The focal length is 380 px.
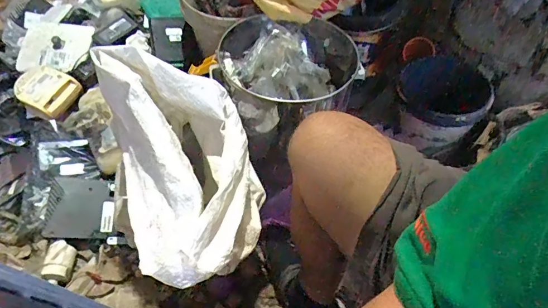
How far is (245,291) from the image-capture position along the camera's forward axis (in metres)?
0.88

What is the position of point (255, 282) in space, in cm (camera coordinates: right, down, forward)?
(-4.2, 30.0, 88.4)

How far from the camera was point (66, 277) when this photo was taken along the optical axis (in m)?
0.85

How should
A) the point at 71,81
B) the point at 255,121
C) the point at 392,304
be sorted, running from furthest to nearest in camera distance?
the point at 71,81, the point at 255,121, the point at 392,304

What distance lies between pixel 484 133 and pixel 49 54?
1167 mm

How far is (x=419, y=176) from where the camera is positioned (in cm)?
45.6

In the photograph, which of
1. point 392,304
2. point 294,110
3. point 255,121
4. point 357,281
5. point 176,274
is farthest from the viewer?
point 255,121

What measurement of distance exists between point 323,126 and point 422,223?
24.0 cm

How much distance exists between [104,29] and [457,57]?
3.245ft

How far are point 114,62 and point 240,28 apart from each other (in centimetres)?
34.3

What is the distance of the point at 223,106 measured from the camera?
0.66 meters

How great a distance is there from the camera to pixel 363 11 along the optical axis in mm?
967

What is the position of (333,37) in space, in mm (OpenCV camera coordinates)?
(133, -261, 845)

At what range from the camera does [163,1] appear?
1167 mm

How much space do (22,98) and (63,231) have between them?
374 mm

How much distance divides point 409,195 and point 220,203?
241 mm

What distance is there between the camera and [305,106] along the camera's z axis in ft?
2.31

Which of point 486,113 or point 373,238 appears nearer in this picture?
point 373,238

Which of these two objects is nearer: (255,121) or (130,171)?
(130,171)

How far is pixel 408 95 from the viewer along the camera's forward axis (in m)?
1.05

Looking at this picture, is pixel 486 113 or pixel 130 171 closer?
pixel 130 171

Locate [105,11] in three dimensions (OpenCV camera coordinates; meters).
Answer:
(-0.511, -0.431, 1.151)

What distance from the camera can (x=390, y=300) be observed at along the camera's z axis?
28.2 cm
